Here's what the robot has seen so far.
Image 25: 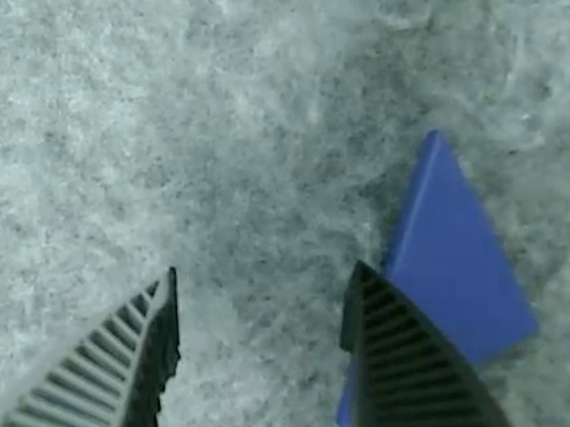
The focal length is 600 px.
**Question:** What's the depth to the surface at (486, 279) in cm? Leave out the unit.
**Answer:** 13.0

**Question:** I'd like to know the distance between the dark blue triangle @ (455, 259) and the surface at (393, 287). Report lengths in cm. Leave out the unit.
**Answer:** 2.0

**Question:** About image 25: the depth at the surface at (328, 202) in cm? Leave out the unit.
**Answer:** 13.8

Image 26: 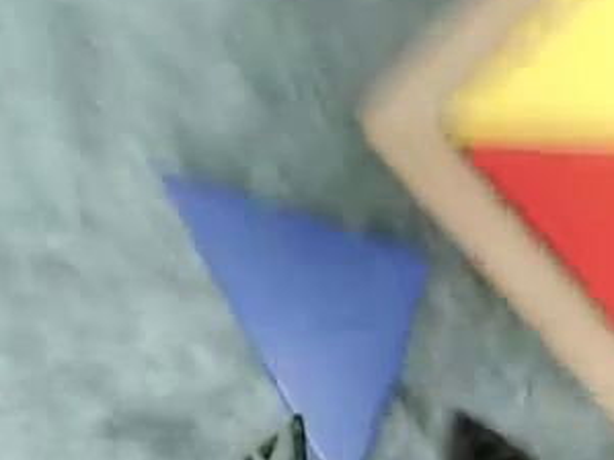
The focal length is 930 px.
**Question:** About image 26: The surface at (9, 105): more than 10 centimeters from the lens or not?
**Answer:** Yes.

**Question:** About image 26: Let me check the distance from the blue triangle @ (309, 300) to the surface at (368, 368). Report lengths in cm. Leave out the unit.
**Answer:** 1.6

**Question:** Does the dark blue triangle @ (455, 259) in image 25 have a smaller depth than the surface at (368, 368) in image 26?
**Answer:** Yes.

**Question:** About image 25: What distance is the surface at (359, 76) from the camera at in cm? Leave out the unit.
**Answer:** 13.7

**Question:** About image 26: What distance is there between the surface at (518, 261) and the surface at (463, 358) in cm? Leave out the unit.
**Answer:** 2.3

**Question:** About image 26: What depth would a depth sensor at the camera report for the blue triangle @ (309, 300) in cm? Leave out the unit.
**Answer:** 16.5

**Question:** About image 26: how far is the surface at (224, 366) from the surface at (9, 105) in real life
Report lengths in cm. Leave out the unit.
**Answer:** 5.9

